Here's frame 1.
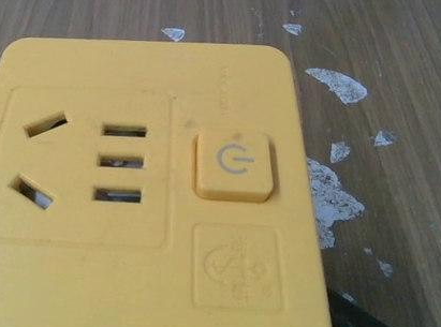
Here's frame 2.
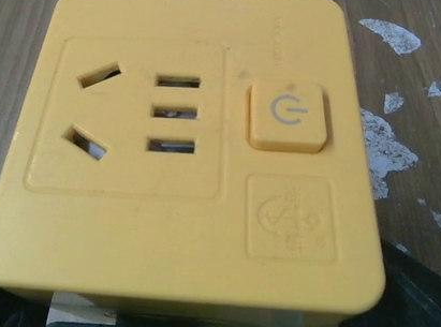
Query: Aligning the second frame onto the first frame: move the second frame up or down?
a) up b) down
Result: b) down
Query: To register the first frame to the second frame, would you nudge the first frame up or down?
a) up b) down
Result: a) up
